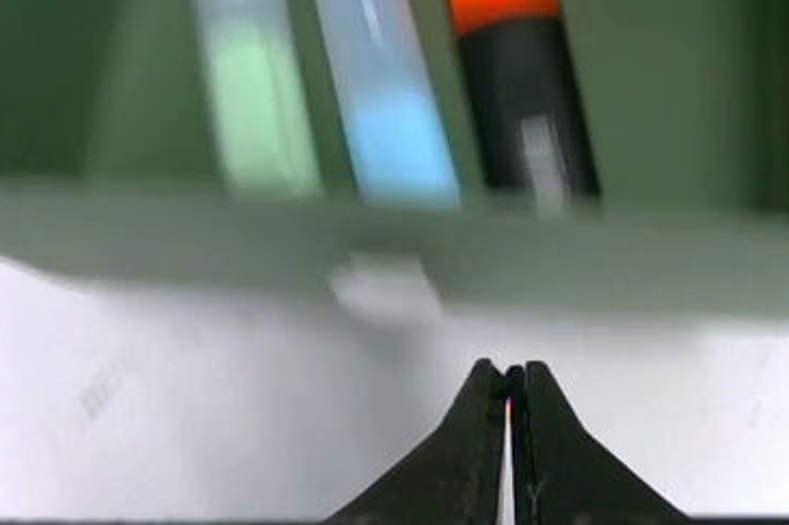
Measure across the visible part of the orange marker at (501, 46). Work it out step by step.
Real span ≈ 2.7 cm
Edge pixels: (461, 55), (563, 34)
Apparent span = √((563 - 461)² + (55 - 34)²) = 104 px
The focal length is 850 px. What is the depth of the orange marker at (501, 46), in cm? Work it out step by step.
Depth = focal length × real span / apparent span = 850 × 2.7 / 104 = 22.1 cm
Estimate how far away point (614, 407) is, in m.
0.262
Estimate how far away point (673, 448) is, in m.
0.257
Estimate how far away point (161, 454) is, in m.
0.263
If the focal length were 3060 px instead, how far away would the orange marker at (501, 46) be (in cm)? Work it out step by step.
Depth = focal length × real span / apparent span = 3060 × 2.7 / 104 = 79.4 cm
